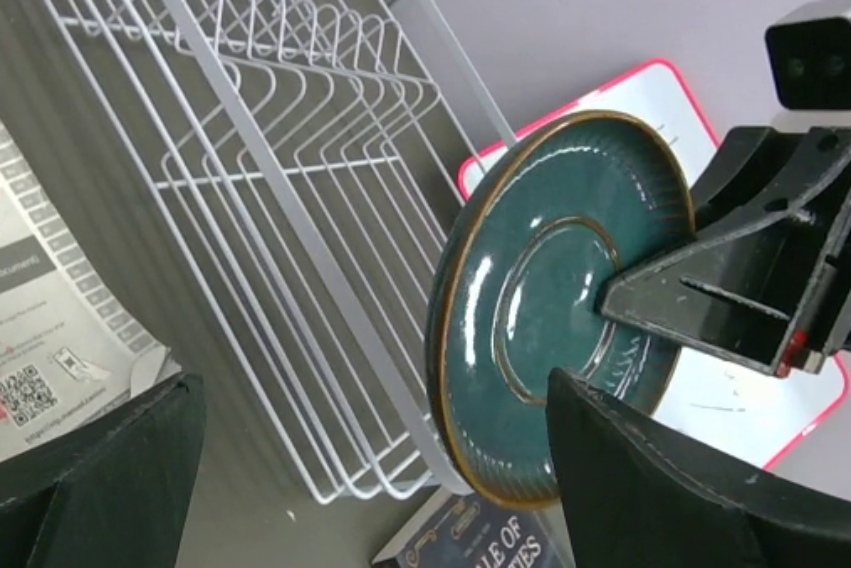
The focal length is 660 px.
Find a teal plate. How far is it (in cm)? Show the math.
Location: (588, 199)
Edge pixels: (532, 506), (580, 114)
Size in the image = √((580 - 532)² + (506 - 114)²) = 395 px
Real size ≈ 13.0 cm
Depth = focal length × real size / size in the image = 660 × 13.0 / 395 = 21.7 cm
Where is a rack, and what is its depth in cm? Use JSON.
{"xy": [261, 81], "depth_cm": 50.1}
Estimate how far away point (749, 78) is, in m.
0.677
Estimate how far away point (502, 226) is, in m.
0.208
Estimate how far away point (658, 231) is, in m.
0.254
